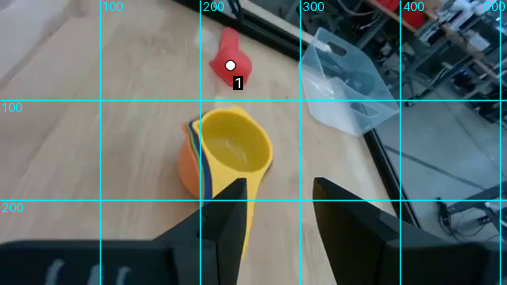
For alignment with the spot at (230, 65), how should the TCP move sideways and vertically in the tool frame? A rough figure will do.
Move the gripper 0.04 metres left and 0.03 metres up.
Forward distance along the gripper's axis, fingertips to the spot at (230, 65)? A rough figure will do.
Approximately 0.28 metres.
